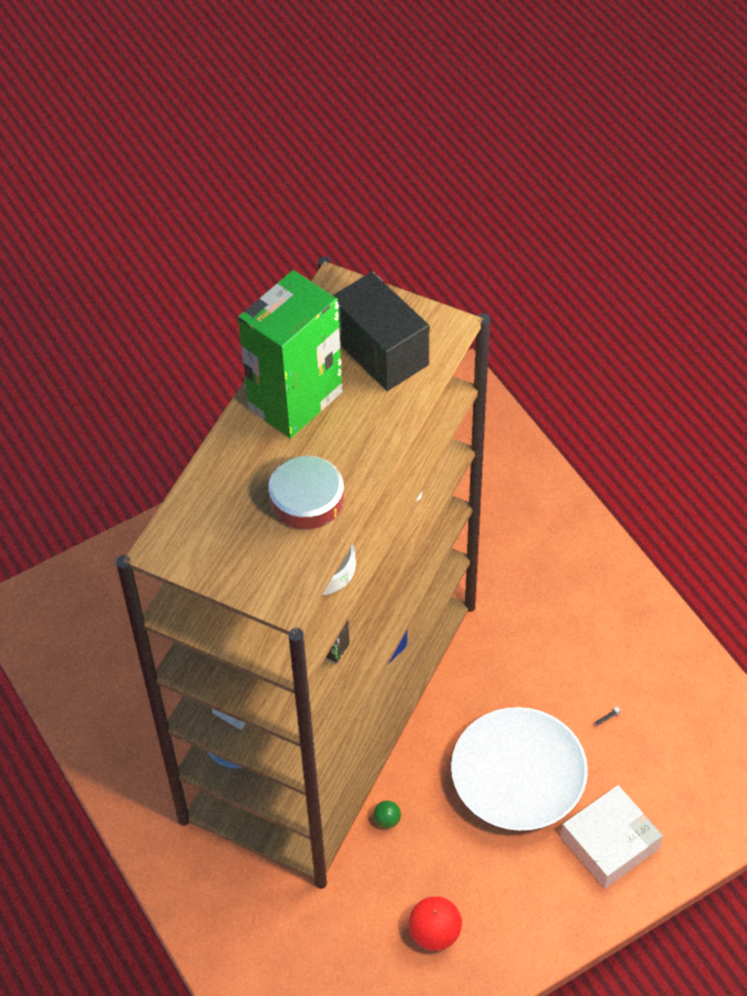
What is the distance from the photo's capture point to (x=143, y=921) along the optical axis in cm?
327.3

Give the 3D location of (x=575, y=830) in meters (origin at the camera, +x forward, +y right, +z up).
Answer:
(2.613, 0.281, -0.462)

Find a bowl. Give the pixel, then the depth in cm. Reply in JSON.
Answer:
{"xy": [519, 768], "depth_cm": 271.3}

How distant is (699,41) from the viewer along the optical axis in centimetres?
452.1

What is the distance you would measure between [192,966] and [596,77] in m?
2.624

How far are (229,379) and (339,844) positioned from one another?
152.5cm

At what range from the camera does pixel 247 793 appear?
8.351 ft

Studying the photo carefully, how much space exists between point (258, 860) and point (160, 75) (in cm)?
241.4

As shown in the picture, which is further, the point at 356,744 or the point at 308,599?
the point at 356,744

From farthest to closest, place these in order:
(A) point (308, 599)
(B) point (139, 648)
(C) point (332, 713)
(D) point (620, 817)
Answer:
(D) point (620, 817) → (C) point (332, 713) → (B) point (139, 648) → (A) point (308, 599)

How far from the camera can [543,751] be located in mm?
2722

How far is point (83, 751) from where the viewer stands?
2.746 m

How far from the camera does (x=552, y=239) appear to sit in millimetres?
4164

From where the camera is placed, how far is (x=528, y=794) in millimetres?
2690

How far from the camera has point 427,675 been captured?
2.797m

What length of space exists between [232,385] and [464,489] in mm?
1067

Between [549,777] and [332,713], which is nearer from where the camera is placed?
[332,713]

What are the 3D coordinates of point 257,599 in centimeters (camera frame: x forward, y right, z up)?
(208.9, -12.9, -11.3)
